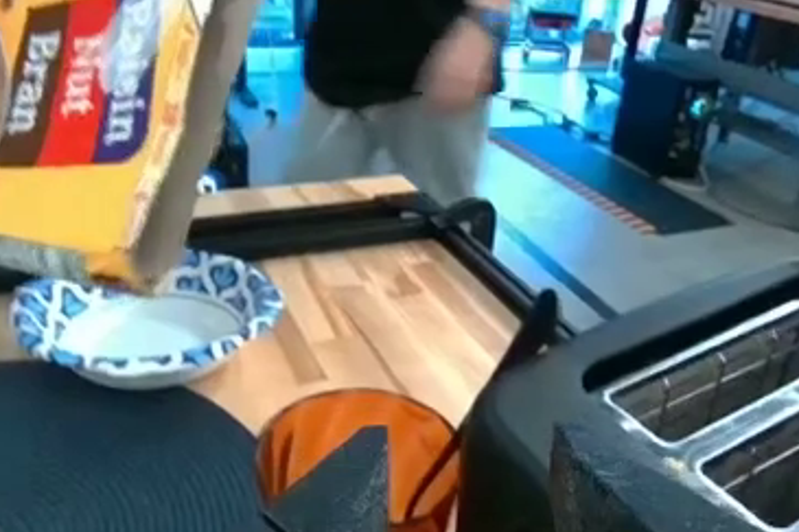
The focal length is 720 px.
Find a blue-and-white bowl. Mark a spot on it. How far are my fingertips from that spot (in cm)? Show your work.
Where the fingertips would meet: pixel (485, 463), depth ≈ 10.9 cm
Blue-and-white bowl: pixel (215, 305), depth ≈ 57.9 cm
Forward = object depth - fingertip depth = 57.9 - 10.9 = 47.0 cm
Right of the fingertips ≈ -17.3 cm
Down from the fingertips ≈ -4.8 cm
Straight-line distance = √(forward² + right² + down²) = √(47.0² + (-17.3)² + (-4.8)²) = 50.3 cm
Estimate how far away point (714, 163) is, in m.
3.771
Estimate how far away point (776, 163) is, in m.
3.814
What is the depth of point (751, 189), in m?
3.494
